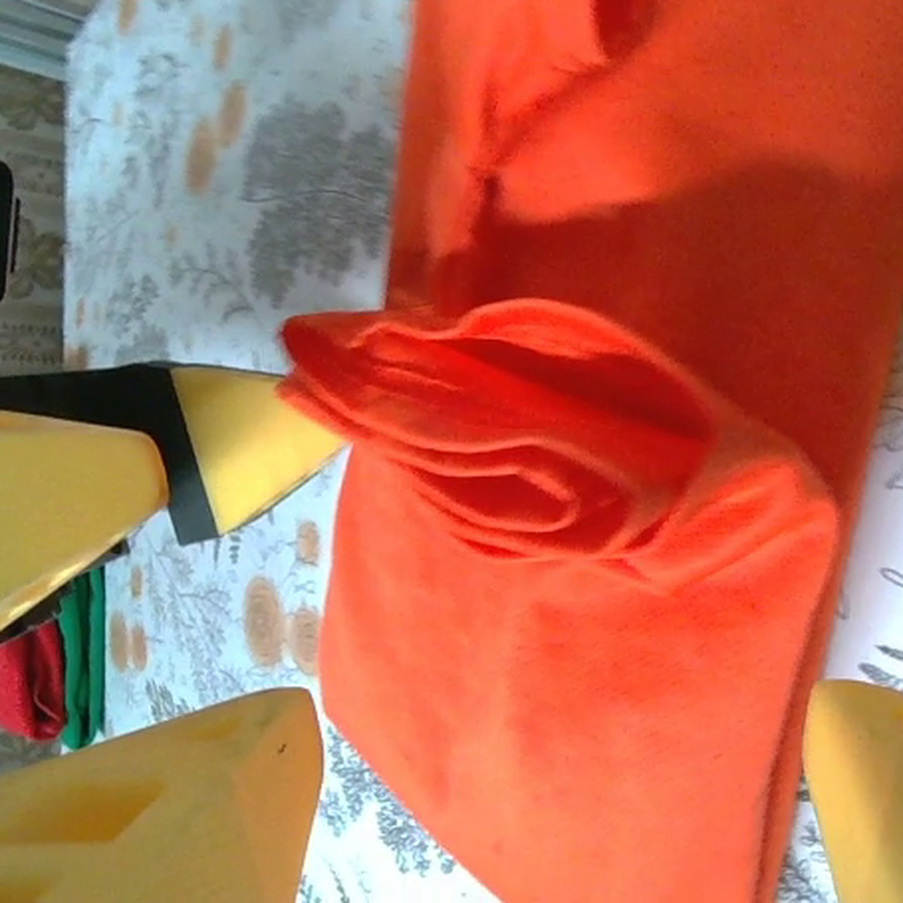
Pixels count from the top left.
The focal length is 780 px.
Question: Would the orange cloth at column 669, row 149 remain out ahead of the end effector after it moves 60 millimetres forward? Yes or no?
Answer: yes

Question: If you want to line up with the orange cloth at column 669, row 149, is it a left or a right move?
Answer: right

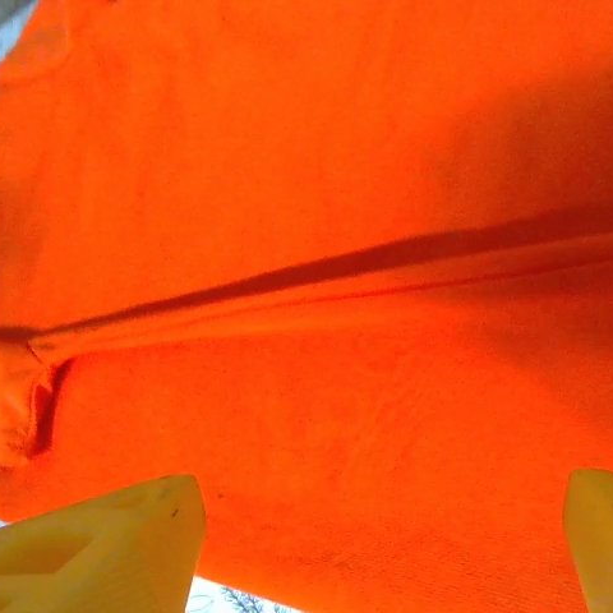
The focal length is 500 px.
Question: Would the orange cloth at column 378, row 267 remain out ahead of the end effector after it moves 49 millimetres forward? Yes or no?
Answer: yes

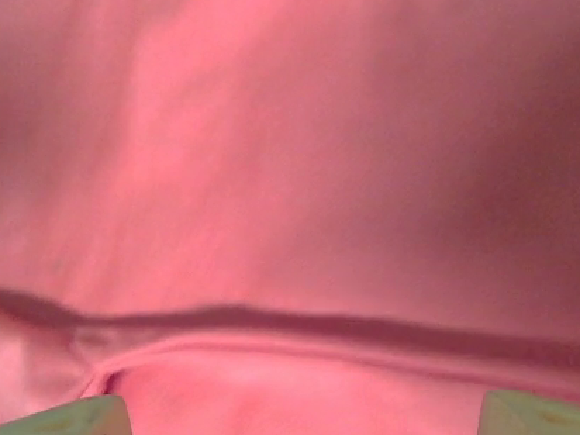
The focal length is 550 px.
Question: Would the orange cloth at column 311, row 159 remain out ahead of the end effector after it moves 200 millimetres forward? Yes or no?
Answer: no

